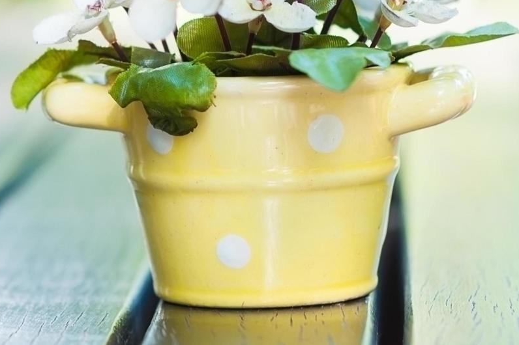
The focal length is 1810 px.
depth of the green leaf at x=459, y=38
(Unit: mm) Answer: 520 mm
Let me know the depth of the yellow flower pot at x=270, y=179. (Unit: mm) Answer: 524 mm
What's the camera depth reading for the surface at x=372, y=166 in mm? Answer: 533 mm
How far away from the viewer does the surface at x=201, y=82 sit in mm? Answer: 504 mm
